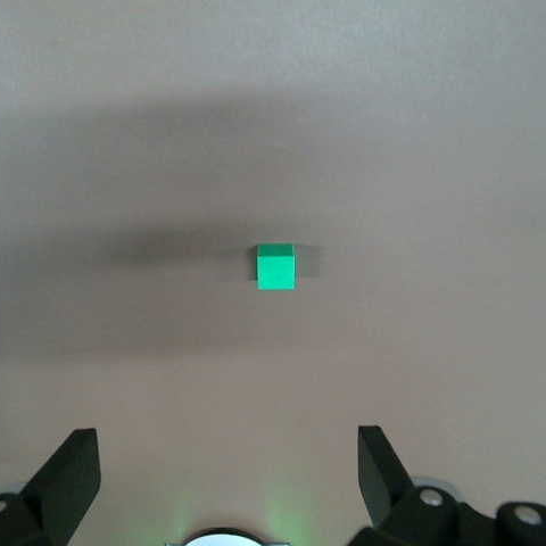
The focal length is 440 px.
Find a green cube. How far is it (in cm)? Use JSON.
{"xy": [274, 258], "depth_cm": 42.2}
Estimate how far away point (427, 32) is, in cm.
36.2
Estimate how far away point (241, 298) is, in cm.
47.8
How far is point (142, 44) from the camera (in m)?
0.374
